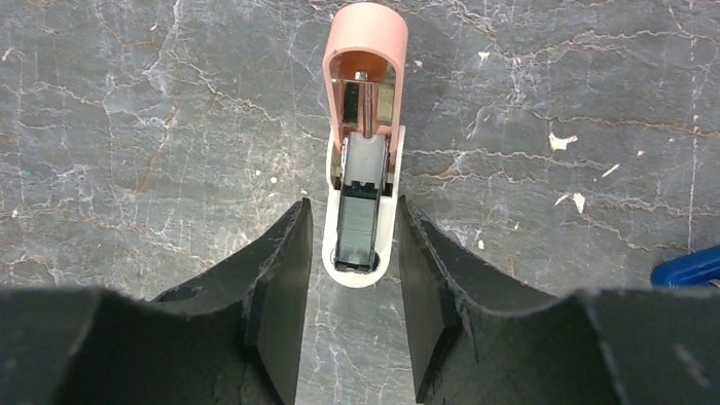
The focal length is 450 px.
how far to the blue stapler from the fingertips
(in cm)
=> 13.6 cm
